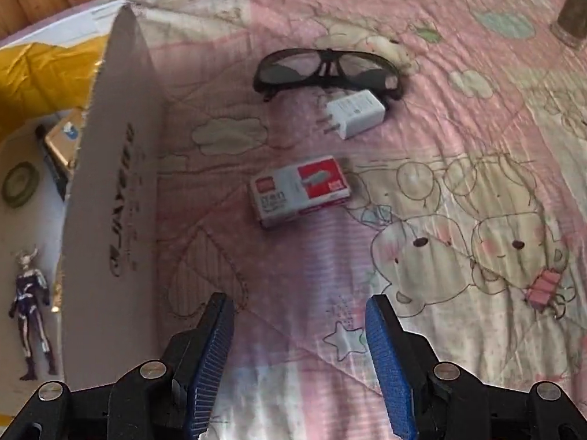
The small red-white box, length end to end?
[1] 0.286 meters
[2] 0.070 meters
[3] 0.141 meters
-> 2
I want to know how far the small red-white box is from the camera.
[1] 0.258 meters
[2] 0.457 meters
[3] 0.809 meters
[4] 1.434 meters
-> 1
